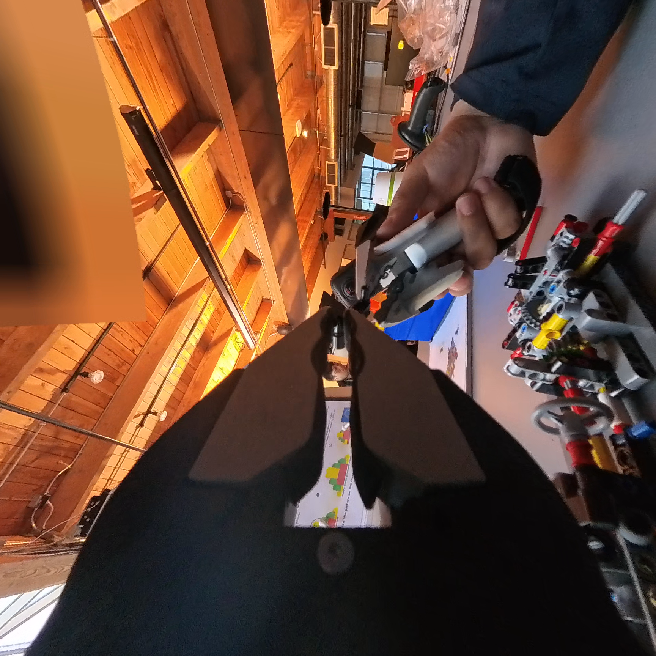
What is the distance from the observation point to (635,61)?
0.586 ft

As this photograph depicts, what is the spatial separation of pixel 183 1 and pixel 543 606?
4758mm

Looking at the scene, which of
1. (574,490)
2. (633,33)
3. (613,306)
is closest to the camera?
(574,490)

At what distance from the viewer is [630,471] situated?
0.099 meters

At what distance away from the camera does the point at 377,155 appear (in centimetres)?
336.2

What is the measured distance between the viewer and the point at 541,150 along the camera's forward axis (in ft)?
0.928

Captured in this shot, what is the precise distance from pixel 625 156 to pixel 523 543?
0.223m

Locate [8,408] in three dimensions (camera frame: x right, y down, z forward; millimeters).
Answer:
(-1985, 506, 1971)

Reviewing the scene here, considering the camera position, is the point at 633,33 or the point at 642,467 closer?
the point at 642,467

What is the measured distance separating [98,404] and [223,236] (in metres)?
2.779

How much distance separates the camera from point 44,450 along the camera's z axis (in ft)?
9.064

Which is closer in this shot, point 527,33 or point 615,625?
point 615,625

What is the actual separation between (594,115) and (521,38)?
72 mm

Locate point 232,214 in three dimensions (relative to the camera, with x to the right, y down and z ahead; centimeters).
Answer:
(-153.2, -182.4, 508.8)

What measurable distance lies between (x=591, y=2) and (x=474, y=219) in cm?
12.5

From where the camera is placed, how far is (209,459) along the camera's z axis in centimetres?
6.9

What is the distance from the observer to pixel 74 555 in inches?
100.80

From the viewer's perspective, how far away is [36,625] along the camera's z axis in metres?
4.439

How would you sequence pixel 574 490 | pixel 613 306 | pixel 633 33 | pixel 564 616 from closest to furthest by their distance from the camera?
pixel 564 616, pixel 574 490, pixel 613 306, pixel 633 33

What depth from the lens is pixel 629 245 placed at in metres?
0.152

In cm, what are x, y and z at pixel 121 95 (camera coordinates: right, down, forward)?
(-189.0, -214.1, 299.3)

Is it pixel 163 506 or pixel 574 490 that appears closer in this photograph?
pixel 163 506

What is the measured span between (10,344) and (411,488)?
10.821 ft
